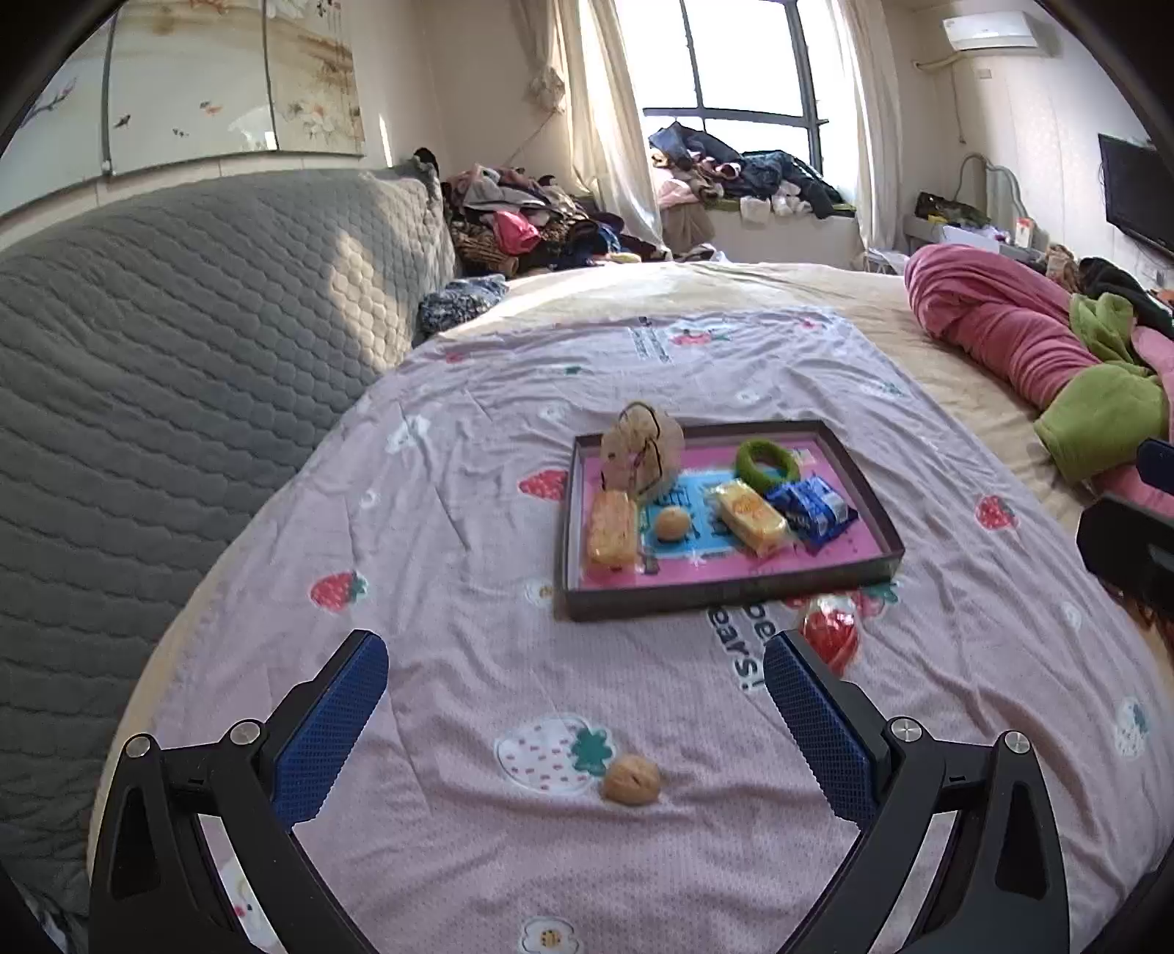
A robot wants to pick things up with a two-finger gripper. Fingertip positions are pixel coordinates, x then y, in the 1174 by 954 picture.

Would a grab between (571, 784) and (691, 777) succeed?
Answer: Yes

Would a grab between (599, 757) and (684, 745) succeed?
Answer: No

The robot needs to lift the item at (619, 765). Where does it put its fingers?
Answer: [[586, 785], [674, 774]]

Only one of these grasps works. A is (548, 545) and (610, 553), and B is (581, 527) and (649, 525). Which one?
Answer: B

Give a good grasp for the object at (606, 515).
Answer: [[581, 533], [649, 533]]

